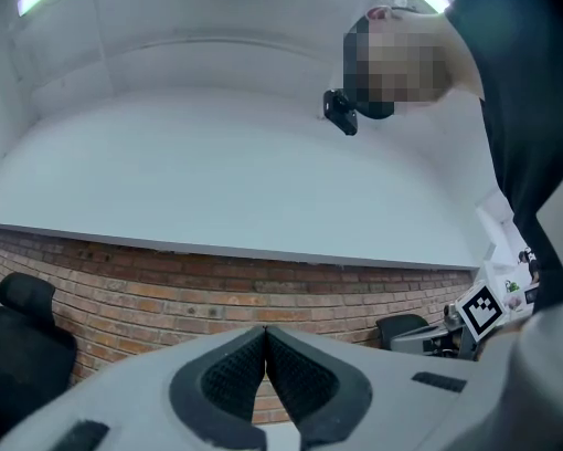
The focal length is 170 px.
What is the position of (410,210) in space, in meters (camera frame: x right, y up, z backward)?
(0.926, 0.125, -1.070)

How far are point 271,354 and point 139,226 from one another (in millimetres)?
687

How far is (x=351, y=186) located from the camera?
979 millimetres

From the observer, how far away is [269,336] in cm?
8.9

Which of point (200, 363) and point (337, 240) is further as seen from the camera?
point (337, 240)

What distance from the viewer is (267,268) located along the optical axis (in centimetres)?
71.7

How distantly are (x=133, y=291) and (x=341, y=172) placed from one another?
1265mm

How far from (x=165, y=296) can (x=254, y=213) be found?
501mm

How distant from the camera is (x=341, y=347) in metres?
0.070

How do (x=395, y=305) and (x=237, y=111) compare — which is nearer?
(x=395, y=305)

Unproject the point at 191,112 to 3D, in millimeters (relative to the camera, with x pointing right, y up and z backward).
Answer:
(-642, 871, -1031)

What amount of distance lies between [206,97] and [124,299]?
5.360 feet

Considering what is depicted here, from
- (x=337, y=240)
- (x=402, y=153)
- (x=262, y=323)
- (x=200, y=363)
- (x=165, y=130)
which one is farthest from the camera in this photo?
(x=402, y=153)

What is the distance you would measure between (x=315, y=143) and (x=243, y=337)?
4.174ft

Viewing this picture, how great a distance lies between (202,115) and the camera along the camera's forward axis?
1026 millimetres

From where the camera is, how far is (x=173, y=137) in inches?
32.51

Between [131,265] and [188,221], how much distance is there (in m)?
0.347

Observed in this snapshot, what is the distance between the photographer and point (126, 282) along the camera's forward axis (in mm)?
498

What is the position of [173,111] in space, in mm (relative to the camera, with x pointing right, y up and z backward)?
(-786, 905, -1004)

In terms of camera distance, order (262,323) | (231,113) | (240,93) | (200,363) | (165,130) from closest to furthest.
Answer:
(200,363)
(262,323)
(165,130)
(231,113)
(240,93)

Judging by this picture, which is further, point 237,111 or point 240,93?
point 240,93

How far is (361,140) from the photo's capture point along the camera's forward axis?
4.702ft

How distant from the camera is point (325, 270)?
0.793 meters
